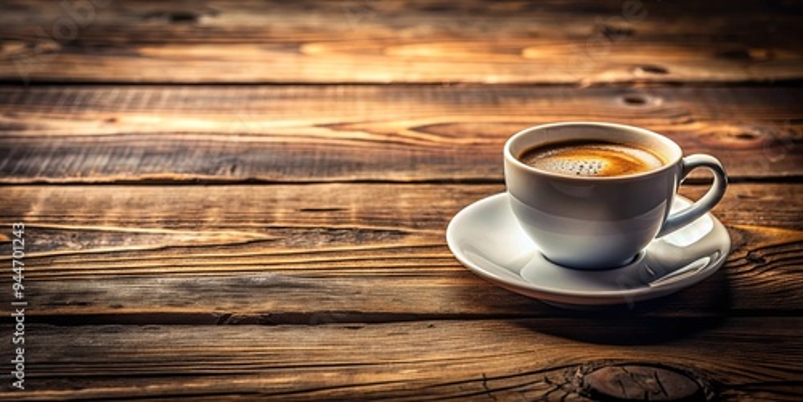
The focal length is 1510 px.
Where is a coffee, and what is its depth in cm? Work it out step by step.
Location: (591, 158)
Edge pixels: (519, 156), (664, 163)
Size in the image = √((664 − 519)² + (163 − 156)²) = 145 px
True size ≈ 7.6 cm
Depth = focal length × true size / size in the image = 1510 × 7.6 / 145 = 79.1 cm
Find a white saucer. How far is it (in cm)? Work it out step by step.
Location: (572, 287)
Edge pixels: (450, 248), (717, 267)
Size in the image = √((717 − 450)² + (267 − 248)²) = 268 px
True size ≈ 13.6 cm
Depth = focal length × true size / size in the image = 1510 × 13.6 / 268 = 76.6 cm
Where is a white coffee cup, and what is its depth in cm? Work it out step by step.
Location: (601, 200)
Edge pixels: (509, 198), (723, 193)
Size in the image = √((723 − 509)² + (198 − 193)²) = 214 px
True size ≈ 10.6 cm
Depth = focal length × true size / size in the image = 1510 × 10.6 / 214 = 74.8 cm
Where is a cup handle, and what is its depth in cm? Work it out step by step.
Location: (704, 200)
Edge pixels: (659, 237), (717, 159)
Size in the image = √((717 − 659)² + (237 − 159)²) = 97 px
True size ≈ 5.0 cm
Depth = focal length × true size / size in the image = 1510 × 5.0 / 97 = 77.8 cm
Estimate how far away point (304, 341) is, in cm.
71.9
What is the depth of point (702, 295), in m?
0.76
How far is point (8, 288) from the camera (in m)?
0.77
